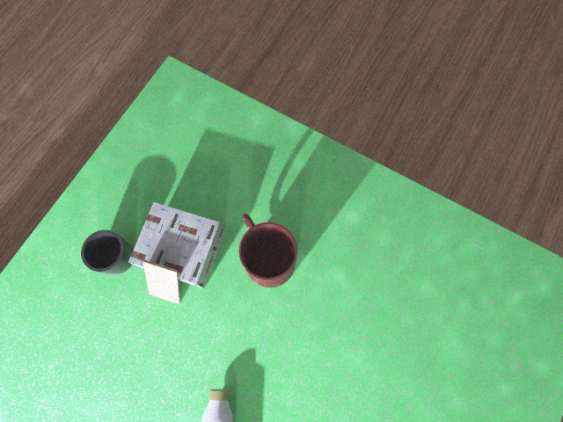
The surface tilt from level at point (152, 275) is 62 degrees.
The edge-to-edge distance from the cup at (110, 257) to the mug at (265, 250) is 19 centimeters.
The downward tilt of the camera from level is 73 degrees.
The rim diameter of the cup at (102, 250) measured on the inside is 6 centimeters.
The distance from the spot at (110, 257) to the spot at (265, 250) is 27 centimeters.
